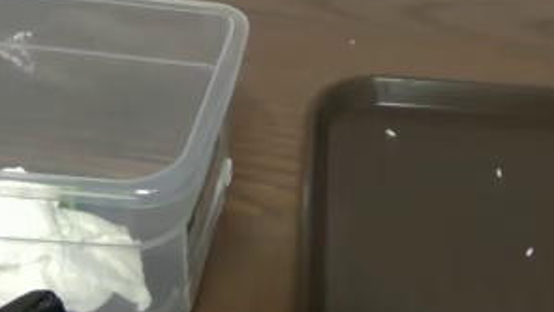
So how far away from us is the spot at x=8, y=130 in this picture? Use metres.
Answer:
0.365m
From this vantage point, how far off is the spot at x=325, y=267? Use metres.
Answer:
0.301m
For this image, determine the depth of the spot at x=156, y=279. Use metres.
Answer:
0.247m
How far are the spot at x=143, y=188 and the spot at x=325, y=267 from each other? Use metres.
Answer:
0.121m
